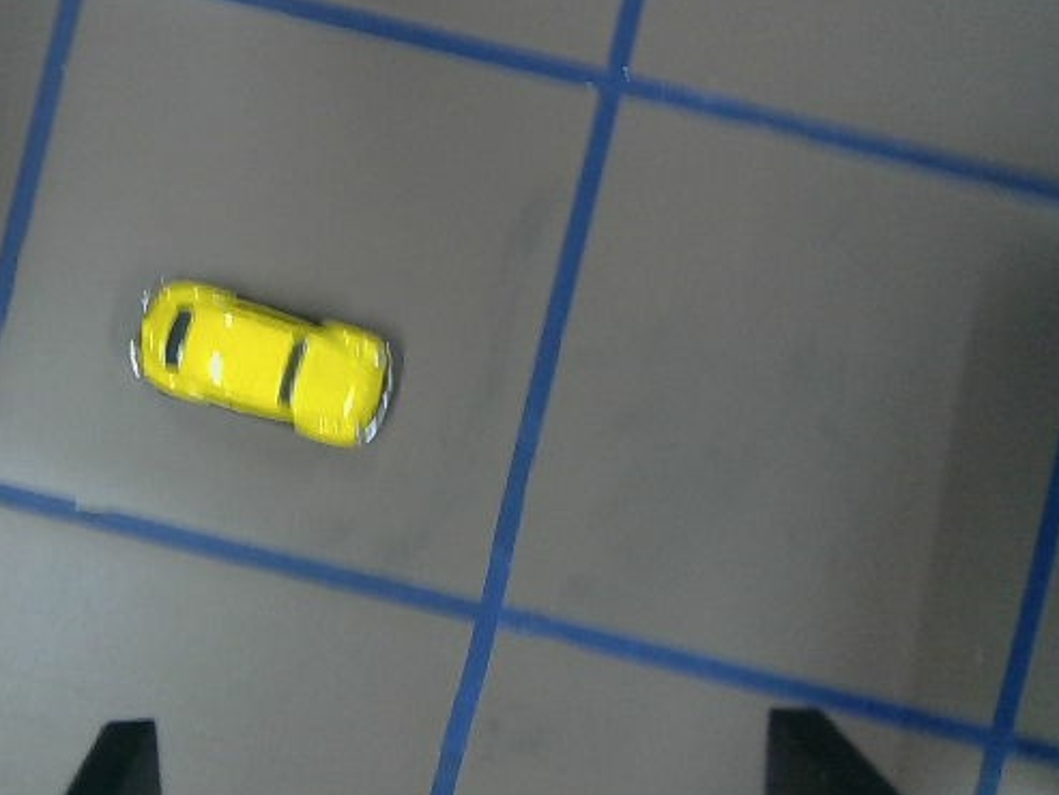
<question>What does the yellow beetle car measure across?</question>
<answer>roughly 4 centimeters</answer>
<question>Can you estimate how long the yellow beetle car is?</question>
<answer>roughly 11 centimeters</answer>
